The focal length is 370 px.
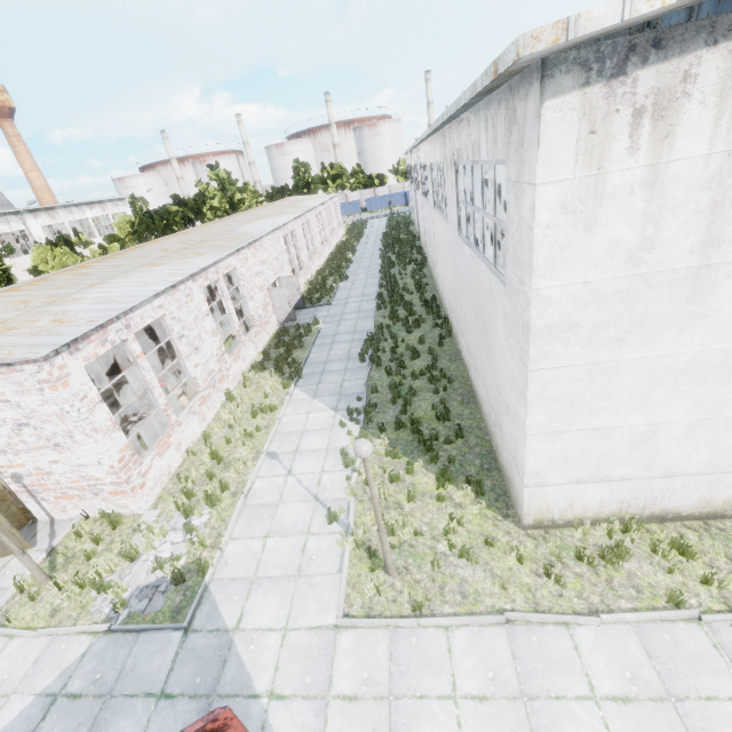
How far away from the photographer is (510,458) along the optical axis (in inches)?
317

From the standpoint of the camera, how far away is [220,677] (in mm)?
6375

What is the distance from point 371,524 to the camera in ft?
28.1

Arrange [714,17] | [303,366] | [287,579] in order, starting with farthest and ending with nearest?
[303,366] → [287,579] → [714,17]

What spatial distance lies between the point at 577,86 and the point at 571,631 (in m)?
7.90

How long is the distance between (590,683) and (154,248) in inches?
866

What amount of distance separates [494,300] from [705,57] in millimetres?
4343

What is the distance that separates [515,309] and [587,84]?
10.1 ft

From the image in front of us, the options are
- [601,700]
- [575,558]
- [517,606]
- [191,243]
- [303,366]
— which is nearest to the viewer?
[601,700]

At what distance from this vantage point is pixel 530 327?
221 inches

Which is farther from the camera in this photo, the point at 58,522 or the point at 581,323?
the point at 58,522

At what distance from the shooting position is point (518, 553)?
7215 millimetres

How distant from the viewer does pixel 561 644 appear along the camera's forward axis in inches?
234

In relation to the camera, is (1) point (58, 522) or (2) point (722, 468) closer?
(2) point (722, 468)

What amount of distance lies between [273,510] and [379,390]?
5809 millimetres

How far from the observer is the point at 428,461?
9.86 m

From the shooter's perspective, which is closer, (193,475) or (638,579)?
(638,579)

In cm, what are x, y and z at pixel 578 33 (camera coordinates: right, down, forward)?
(204, -319, 352)

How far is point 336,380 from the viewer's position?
48.9 ft

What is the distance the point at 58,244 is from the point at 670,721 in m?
37.7

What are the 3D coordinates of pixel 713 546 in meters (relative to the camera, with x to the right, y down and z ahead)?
(6.50, 3.37, 6.86)

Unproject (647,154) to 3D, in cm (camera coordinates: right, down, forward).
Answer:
(342, -256, 445)

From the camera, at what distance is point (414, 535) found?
809cm
